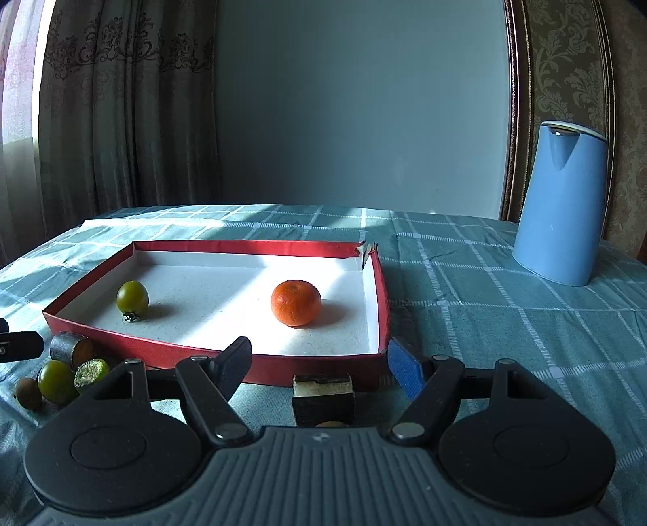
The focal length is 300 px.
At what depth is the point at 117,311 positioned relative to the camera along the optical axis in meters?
0.269

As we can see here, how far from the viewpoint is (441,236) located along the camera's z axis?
488 mm

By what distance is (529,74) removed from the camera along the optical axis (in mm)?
617

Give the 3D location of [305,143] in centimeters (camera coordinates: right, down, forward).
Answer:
(-5.6, -50.0, 112.2)

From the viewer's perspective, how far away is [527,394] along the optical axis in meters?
0.068

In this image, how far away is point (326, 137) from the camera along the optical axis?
1.083 metres

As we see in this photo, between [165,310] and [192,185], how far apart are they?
112.6 centimetres

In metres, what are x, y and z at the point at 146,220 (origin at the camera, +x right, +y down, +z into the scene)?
(-0.355, -0.101, 0.541)

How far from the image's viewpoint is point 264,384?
0.648 feet

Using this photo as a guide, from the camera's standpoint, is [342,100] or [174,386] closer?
[174,386]

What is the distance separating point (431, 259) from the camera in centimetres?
39.5

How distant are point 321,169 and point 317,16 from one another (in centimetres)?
66.3

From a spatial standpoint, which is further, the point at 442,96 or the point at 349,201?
the point at 349,201

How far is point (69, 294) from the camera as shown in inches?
9.48

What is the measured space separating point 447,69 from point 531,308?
0.924 meters

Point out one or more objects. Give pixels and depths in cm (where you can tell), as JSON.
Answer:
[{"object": "green tomato", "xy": [132, 296], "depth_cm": 25.0}, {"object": "blue kettle", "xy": [562, 202], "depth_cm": 31.3}, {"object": "small brown fruit", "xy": [28, 393]}, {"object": "cut green fruit", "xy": [91, 374], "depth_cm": 15.6}, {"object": "orange tangerine", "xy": [296, 302], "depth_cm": 24.7}, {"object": "red box lid", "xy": [251, 358]}]

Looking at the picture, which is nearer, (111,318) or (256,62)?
(111,318)

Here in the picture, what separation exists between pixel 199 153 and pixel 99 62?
675 mm
